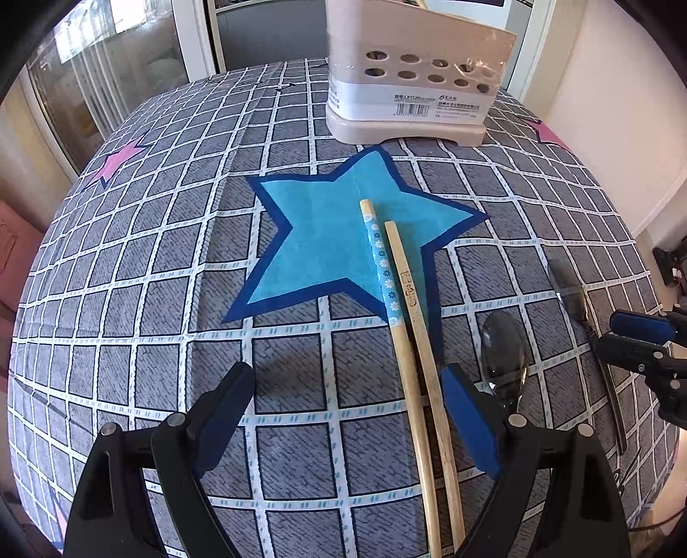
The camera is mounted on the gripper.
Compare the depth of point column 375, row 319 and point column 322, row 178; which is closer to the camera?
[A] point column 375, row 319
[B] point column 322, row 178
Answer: A
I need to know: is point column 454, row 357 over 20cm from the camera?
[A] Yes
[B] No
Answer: B
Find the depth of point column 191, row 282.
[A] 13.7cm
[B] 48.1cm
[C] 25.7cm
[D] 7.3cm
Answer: A
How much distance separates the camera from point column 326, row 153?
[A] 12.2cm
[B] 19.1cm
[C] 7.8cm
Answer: B
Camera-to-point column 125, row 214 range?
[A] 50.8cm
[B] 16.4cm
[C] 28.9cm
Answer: B
